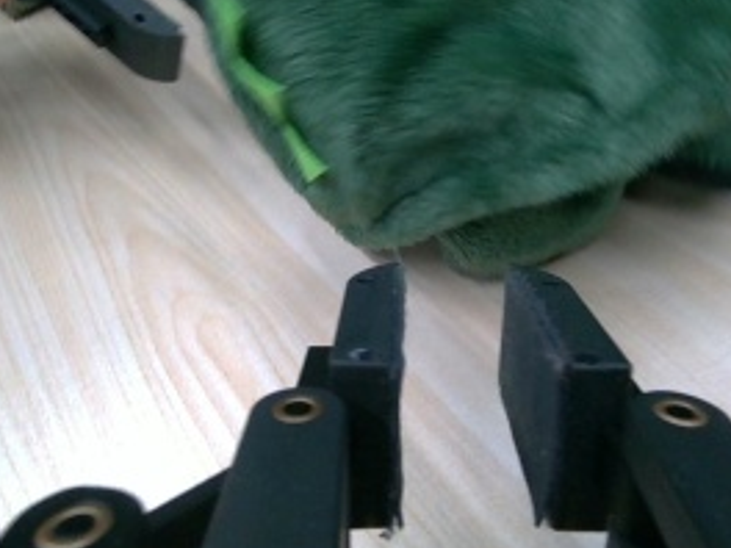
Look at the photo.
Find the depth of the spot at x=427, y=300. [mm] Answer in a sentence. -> From where the picture was taken, the spot at x=427, y=300 is about 174 mm away.
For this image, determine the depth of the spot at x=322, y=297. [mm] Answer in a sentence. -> In camera coordinates, the spot at x=322, y=297 has a depth of 183 mm.
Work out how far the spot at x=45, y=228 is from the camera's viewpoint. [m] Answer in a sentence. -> The spot at x=45, y=228 lies at roughly 0.226 m from the camera.
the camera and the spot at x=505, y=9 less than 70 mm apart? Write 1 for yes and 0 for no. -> 0
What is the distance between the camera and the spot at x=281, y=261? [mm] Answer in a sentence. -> The range from the camera to the spot at x=281, y=261 is 194 mm.
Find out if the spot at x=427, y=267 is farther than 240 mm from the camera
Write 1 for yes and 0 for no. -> 0
